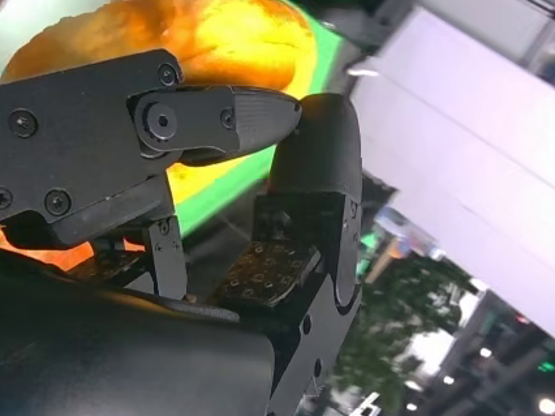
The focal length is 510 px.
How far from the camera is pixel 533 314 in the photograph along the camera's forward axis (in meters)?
2.59

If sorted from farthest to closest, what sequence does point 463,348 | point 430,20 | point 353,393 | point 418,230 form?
point 463,348
point 353,393
point 430,20
point 418,230

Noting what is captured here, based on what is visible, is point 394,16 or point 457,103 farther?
point 457,103

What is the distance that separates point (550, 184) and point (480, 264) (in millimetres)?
607

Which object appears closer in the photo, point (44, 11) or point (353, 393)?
point (44, 11)

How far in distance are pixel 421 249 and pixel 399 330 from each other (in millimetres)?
3553

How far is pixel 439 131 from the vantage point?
2468 mm

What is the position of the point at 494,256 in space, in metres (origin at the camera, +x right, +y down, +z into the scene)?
(1.116, 0.248, 2.586)

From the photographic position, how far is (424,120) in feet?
8.19

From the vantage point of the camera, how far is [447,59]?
7.502 ft

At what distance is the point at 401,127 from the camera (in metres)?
2.60

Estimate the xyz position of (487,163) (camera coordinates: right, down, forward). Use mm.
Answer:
(991, -209, 2378)

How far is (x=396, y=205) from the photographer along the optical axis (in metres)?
2.85

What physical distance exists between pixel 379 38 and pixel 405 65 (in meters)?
2.29

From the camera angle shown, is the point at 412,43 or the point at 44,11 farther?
the point at 412,43

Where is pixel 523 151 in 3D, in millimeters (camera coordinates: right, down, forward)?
(1097, -250, 2249)

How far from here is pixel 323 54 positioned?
2.020 feet

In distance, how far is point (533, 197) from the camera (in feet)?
7.57

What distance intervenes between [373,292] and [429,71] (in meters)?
2.65

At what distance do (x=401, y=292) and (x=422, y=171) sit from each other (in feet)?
7.27

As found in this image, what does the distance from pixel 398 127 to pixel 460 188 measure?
1.450ft

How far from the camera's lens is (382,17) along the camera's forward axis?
0.28 m

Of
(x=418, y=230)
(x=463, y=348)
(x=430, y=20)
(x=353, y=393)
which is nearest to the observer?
(x=418, y=230)
